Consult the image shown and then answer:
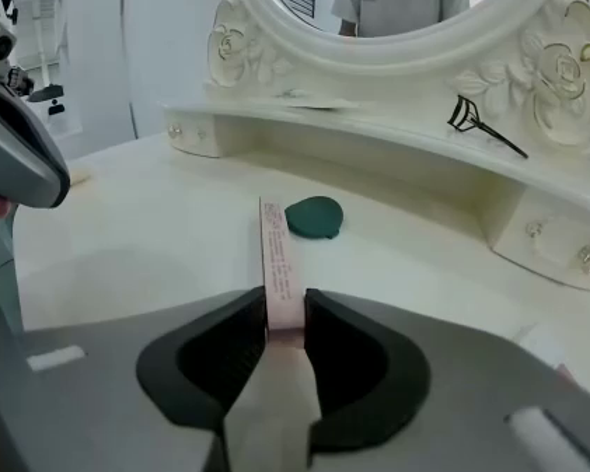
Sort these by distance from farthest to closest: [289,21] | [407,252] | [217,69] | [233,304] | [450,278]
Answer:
1. [217,69]
2. [289,21]
3. [407,252]
4. [450,278]
5. [233,304]

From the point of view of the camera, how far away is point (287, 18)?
208mm

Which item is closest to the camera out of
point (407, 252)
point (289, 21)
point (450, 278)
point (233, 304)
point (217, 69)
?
point (233, 304)

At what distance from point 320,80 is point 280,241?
0.26 meters

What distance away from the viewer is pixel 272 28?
0.742 ft

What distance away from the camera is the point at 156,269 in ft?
0.49

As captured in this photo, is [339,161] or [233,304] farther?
[339,161]

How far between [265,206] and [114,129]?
1066 millimetres

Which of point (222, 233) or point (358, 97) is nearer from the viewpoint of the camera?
point (222, 233)

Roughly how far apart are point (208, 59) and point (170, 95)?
307 mm

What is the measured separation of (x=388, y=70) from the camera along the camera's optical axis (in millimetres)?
196

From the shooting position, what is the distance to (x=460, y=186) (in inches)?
9.15

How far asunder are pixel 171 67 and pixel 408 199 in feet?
2.36

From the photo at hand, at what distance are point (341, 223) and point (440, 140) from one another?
4.46 inches

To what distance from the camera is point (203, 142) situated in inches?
12.01

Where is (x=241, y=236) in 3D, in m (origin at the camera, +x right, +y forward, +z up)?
(-0.047, 0.186, -0.001)

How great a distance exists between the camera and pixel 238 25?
0.832 feet

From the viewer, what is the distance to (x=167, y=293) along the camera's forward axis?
13.6 centimetres

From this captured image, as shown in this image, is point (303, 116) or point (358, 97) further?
point (358, 97)

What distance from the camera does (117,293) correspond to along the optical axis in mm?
128

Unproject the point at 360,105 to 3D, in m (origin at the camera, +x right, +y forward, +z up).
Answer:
(0.078, 0.206, 0.146)

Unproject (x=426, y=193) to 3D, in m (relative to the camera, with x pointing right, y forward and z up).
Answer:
(0.175, 0.252, 0.049)

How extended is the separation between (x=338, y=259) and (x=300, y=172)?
16.3cm
